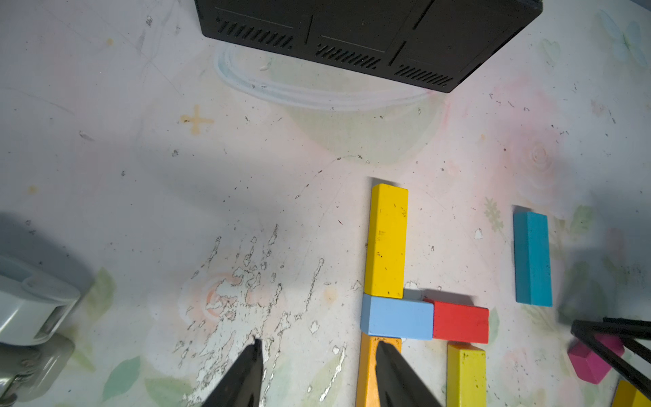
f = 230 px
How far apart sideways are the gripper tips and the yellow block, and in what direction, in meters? right: 0.056 metres
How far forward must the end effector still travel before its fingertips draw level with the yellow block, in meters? approx. 0.100 metres
